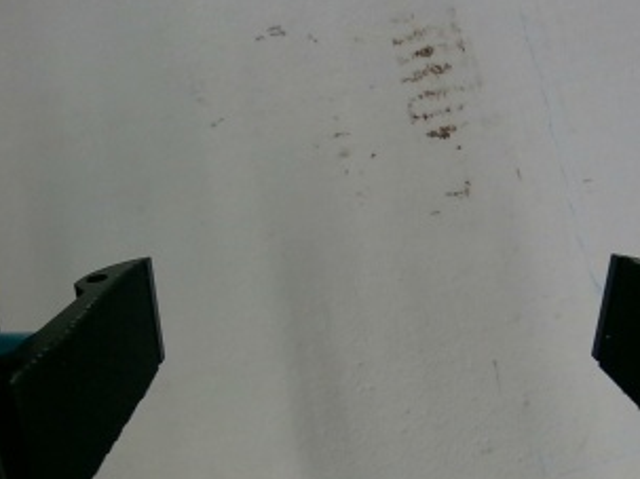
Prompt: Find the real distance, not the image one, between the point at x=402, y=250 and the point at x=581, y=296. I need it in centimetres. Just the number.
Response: 10.1

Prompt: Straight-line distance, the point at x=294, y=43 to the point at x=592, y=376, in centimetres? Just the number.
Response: 23.8

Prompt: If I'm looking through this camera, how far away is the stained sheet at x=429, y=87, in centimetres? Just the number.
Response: 24.7

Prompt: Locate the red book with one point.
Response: No red book in this image.

